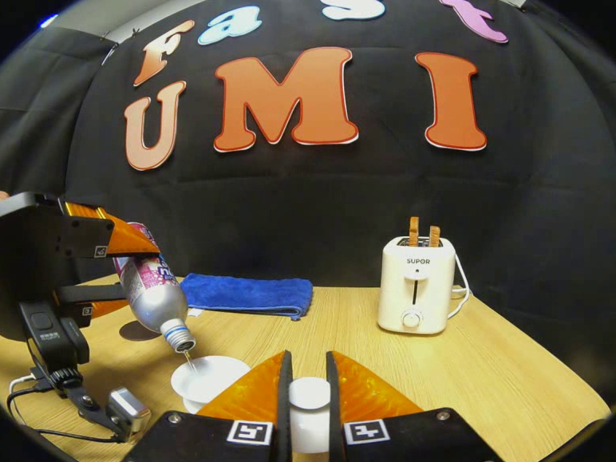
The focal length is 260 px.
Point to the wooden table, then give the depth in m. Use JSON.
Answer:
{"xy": [479, 379], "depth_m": 0.213}

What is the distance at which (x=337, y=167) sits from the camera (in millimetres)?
559

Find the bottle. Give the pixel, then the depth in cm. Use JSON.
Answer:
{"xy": [161, 303], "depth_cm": 21.1}

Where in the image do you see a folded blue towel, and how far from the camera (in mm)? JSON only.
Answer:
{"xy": [247, 295], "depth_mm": 552}

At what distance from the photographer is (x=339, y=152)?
0.549m

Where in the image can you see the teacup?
(207, 379)

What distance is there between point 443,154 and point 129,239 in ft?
1.958

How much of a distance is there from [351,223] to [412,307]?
28.0cm

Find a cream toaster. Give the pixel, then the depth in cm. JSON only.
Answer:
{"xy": [415, 295], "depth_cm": 35.4}

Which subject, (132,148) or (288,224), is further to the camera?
(132,148)

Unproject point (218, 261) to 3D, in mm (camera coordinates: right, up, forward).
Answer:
(-255, -96, 683)

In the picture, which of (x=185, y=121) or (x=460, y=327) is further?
(x=185, y=121)

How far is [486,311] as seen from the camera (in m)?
0.400

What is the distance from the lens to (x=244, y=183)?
617mm

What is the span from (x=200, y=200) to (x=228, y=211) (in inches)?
3.81

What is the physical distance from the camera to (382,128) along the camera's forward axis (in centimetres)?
51.2

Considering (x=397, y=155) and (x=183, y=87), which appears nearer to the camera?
(x=397, y=155)

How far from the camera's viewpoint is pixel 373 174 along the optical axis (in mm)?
545

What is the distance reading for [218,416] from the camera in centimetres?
6.7

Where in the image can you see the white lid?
(309,415)

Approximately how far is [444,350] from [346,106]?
583 mm

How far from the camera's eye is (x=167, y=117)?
0.625 meters

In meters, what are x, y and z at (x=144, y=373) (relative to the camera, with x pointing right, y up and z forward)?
(-0.234, -0.226, 0.247)
